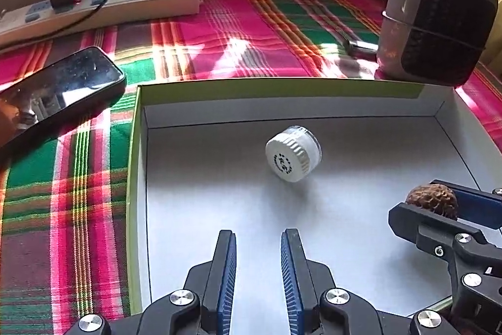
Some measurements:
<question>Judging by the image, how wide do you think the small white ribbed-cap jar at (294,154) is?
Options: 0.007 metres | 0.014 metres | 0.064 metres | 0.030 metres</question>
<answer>0.030 metres</answer>
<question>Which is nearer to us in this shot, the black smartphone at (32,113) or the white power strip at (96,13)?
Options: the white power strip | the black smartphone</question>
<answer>the black smartphone</answer>
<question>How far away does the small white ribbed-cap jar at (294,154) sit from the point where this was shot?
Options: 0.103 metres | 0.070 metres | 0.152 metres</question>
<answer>0.152 metres</answer>
